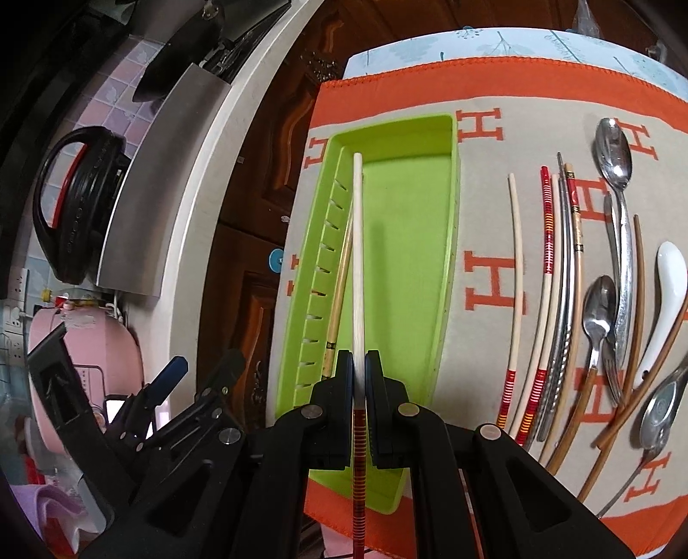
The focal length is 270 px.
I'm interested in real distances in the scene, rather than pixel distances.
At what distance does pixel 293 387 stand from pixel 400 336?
10.0 cm

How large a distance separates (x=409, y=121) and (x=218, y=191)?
0.745 ft

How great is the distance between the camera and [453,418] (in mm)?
172

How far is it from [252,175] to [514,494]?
410 mm

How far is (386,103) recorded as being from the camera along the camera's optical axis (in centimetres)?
24.2

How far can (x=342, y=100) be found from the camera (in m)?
0.266

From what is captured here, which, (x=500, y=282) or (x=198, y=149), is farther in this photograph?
(x=198, y=149)

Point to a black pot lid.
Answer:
(82, 202)

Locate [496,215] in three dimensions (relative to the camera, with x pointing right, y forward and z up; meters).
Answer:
(0.108, 0.176, 0.062)

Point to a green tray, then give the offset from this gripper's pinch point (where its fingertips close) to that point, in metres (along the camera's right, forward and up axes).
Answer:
[413,142], offset (0.049, 0.070, 0.170)

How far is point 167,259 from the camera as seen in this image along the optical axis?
262mm

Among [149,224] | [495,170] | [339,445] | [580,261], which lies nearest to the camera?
[339,445]

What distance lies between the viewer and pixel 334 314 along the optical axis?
0.230 metres

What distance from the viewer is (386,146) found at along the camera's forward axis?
0.213 m

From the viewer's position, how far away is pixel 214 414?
0.116 metres

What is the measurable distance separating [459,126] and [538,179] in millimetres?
92

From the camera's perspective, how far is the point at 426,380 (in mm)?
181

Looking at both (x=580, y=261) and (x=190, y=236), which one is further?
(x=190, y=236)

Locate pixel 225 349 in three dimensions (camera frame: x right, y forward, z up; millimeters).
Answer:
(-175, 319, -72)

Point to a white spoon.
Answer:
(667, 292)
